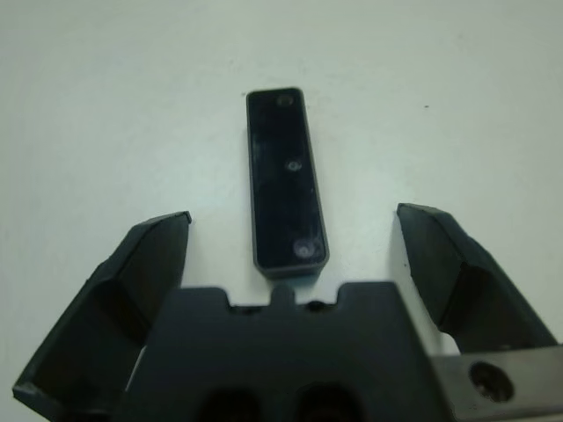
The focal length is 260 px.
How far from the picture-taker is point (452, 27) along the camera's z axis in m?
0.166

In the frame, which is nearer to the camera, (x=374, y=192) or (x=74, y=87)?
(x=374, y=192)

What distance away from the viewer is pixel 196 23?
175 millimetres

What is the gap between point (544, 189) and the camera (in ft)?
0.391

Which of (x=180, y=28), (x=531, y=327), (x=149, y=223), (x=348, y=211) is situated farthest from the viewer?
(x=180, y=28)

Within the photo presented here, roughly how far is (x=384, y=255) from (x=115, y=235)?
0.388 ft

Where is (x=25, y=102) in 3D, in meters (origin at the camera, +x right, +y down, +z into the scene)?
(-0.162, -0.075, 0.153)

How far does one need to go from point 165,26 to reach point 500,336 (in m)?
0.240

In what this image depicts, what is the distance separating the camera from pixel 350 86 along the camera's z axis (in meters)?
0.148

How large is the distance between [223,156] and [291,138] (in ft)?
0.126

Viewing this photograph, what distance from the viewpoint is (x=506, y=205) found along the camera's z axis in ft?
0.383

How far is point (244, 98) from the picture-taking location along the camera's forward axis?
0.146 meters

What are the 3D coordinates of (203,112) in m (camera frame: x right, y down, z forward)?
(-0.048, -0.062, 0.143)

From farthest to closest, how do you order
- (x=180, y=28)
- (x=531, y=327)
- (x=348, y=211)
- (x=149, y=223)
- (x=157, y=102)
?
(x=180, y=28)
(x=157, y=102)
(x=348, y=211)
(x=149, y=223)
(x=531, y=327)

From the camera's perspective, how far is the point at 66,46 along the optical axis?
6.79 inches

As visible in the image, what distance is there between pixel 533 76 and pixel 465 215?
0.366 ft

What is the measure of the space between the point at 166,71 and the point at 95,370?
6.34 inches

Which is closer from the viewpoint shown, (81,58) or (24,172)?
(24,172)

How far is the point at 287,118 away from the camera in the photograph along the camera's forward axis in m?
0.118

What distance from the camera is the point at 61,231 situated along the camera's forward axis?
0.387 ft

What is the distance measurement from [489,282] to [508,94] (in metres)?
0.134

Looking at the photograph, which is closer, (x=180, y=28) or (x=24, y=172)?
(x=24, y=172)

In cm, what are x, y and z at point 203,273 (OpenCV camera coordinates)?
(-3.6, 2.0, 10.9)
